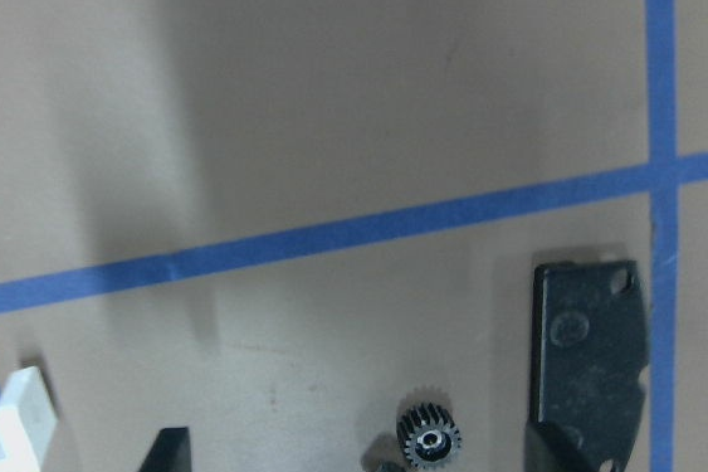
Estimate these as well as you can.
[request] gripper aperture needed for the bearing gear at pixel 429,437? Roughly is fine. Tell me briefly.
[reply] roughly 20 mm
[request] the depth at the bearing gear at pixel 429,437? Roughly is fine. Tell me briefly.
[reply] About 215 mm from the camera.
